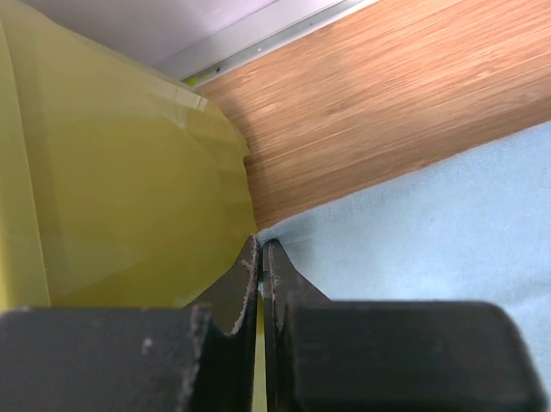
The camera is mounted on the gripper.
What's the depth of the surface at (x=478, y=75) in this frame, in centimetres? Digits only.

21

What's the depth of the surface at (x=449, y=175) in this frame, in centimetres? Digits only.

21

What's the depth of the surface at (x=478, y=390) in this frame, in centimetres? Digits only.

3

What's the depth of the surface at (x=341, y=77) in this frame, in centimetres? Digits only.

23

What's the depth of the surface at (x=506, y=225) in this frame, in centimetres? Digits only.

21

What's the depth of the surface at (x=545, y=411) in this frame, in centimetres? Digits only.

3

